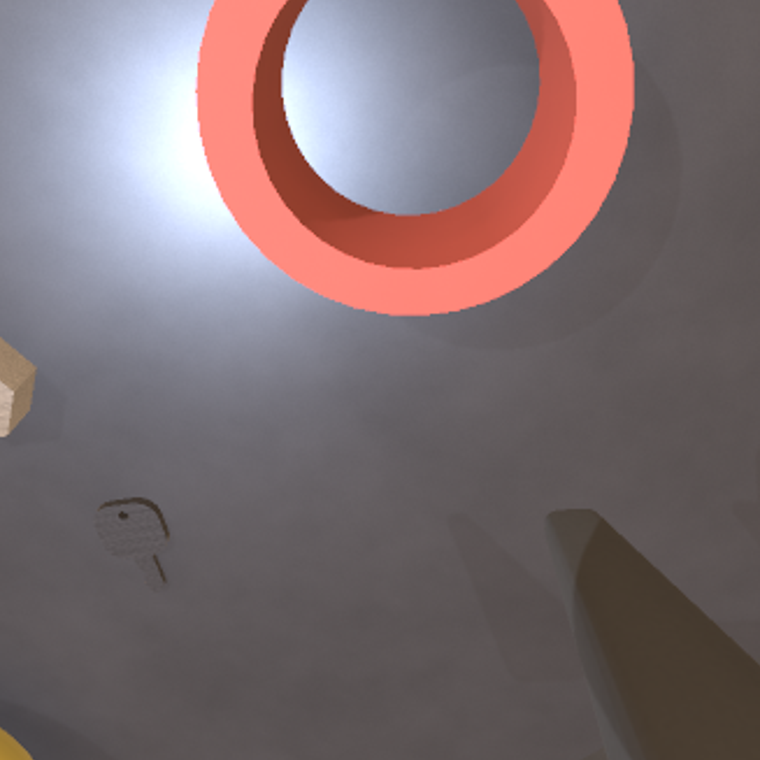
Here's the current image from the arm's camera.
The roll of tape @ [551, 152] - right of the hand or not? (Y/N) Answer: Y
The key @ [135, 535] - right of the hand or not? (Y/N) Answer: N
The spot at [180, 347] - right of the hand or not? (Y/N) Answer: N
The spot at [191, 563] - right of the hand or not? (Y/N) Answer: N
